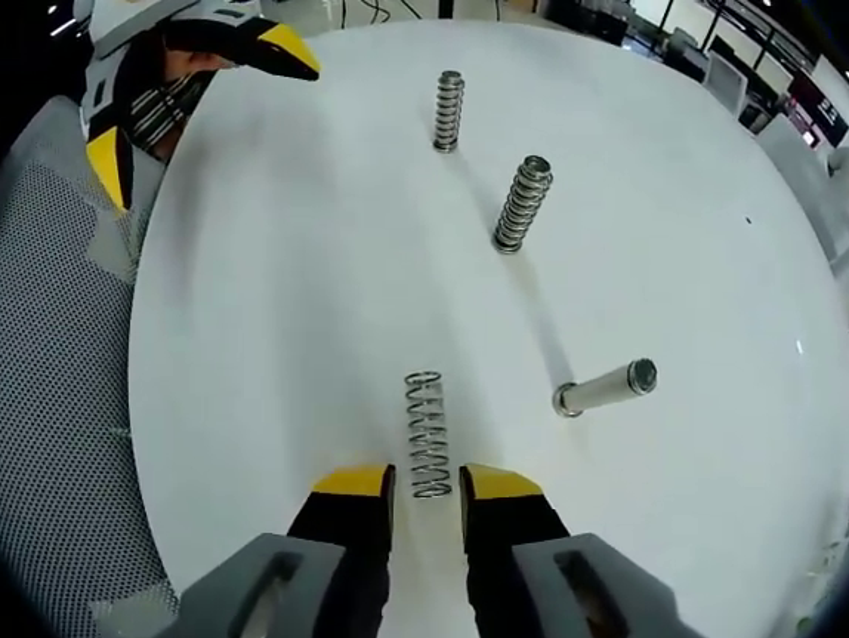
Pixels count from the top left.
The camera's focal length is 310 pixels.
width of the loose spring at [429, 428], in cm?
approximately 1.6 centimetres
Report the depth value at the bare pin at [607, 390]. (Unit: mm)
approximately 93 millimetres
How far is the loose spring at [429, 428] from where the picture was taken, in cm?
approximately 12.5 centimetres
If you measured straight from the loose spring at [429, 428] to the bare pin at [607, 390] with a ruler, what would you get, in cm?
approximately 7.1 centimetres
